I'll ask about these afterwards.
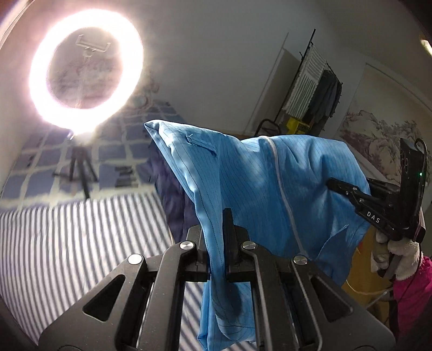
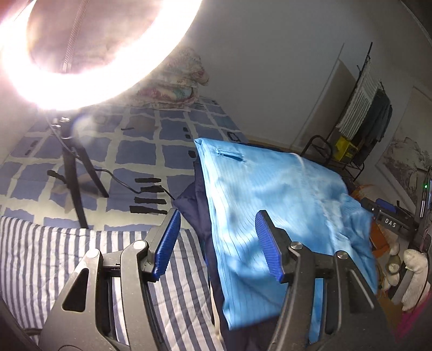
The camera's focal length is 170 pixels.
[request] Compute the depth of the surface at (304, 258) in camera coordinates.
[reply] About 63 millimetres.
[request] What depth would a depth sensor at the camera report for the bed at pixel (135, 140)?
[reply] The bed at pixel (135, 140) sits about 509 millimetres away.
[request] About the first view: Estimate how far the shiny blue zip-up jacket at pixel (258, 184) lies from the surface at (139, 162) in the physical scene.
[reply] approx 562 millimetres
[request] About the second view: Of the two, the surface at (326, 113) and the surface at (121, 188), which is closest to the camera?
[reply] Looks like the surface at (121, 188).
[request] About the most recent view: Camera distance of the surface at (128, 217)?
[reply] It's roughly 297 millimetres from the lens.
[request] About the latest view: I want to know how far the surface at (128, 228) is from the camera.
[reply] It's roughly 277 millimetres from the lens.
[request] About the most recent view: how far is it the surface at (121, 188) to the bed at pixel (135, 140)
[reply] 221 millimetres or so.
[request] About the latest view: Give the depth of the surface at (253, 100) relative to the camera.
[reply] It's roughly 1401 millimetres from the lens.
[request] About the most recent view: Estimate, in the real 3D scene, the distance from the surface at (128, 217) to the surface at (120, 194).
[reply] Approximately 69 millimetres.
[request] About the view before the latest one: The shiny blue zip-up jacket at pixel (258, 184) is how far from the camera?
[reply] Approximately 160 millimetres.
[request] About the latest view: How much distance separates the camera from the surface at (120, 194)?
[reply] The depth is 335 millimetres.
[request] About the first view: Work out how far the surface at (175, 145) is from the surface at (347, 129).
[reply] Somewhere around 3722 millimetres.
